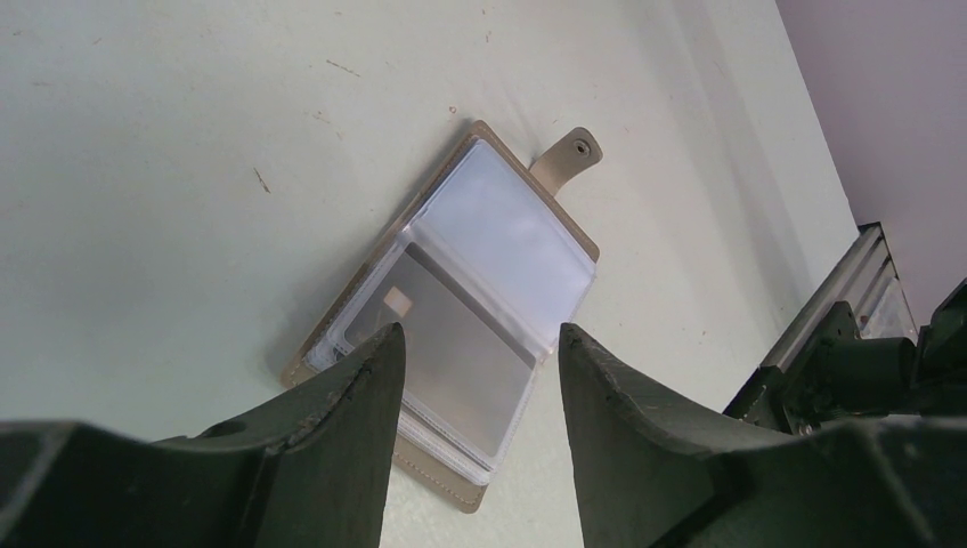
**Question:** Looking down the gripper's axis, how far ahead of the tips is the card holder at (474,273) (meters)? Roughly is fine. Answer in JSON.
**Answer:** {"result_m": 0.06}

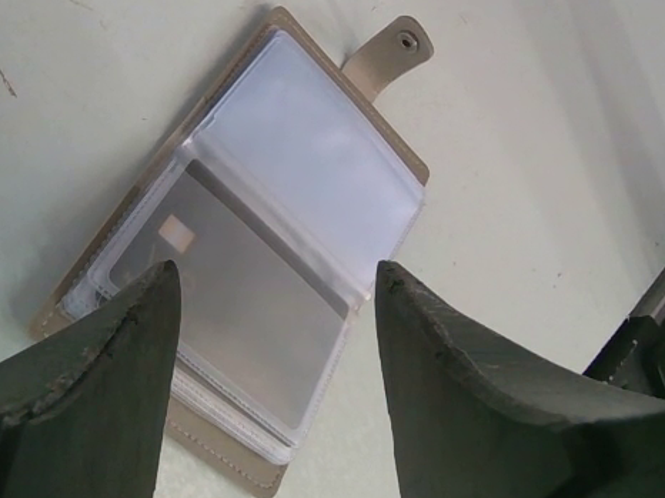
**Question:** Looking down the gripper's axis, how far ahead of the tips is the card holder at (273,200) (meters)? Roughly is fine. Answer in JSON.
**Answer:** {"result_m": 0.06}

